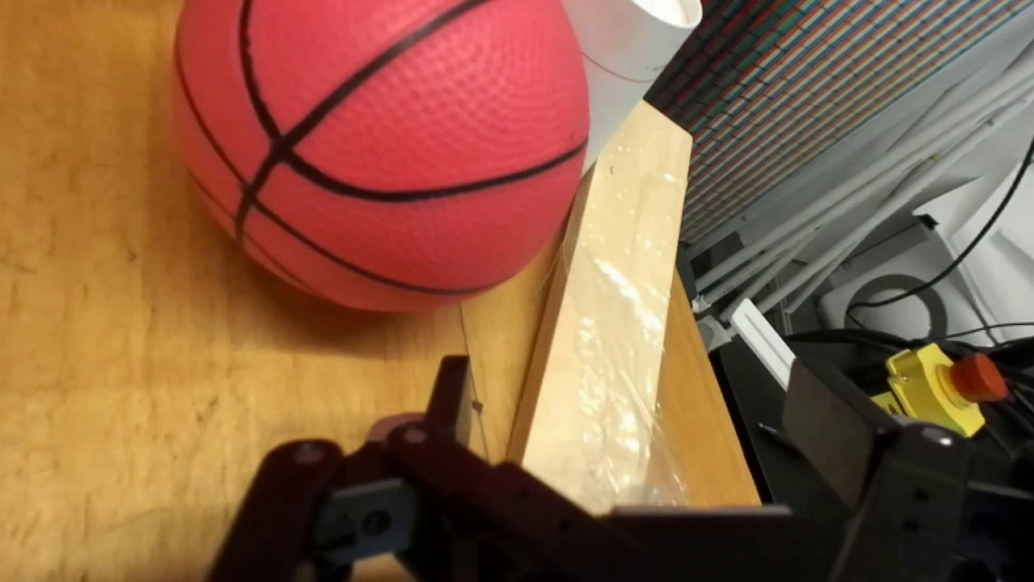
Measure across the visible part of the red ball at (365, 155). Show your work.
Physical size ≈ 10.6 cm
Opposite edges: (182, 155), (583, 155)
Size in pixels = 583 - 182 = 401 px
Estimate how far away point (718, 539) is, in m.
0.091
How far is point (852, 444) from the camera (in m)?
0.131
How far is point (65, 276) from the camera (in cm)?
16.9
